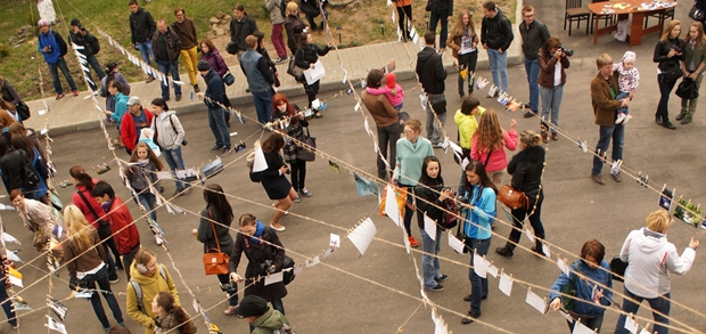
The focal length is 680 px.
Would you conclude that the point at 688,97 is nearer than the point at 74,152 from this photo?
Yes

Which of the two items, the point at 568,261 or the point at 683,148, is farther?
the point at 683,148

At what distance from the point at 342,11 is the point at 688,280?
11496 millimetres

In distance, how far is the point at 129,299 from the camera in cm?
672

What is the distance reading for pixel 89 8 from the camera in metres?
19.4

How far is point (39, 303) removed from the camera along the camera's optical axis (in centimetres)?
887

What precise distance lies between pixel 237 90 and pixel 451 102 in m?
4.56

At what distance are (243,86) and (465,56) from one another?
16.2 feet

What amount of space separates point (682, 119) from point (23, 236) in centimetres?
1053

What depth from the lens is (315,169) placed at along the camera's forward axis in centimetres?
1109

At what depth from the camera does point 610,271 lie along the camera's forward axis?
631 centimetres

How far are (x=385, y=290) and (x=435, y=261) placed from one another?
2.35 ft

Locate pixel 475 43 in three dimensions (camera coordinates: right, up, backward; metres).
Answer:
(2.17, 2.17, -12.08)

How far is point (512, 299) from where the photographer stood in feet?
25.5

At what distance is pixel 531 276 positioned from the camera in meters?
8.09

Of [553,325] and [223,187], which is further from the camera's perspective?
[223,187]

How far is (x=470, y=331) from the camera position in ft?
24.4

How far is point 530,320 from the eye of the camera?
24.4 ft

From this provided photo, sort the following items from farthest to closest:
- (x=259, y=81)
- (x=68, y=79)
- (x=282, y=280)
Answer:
(x=68, y=79), (x=259, y=81), (x=282, y=280)

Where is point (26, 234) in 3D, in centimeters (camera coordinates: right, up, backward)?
(-499, -103, -1040)

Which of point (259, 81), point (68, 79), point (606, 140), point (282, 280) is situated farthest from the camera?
point (68, 79)

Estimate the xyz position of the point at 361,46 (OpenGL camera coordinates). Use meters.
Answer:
(0.20, 2.78, -15.72)

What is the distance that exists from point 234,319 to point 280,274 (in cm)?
146
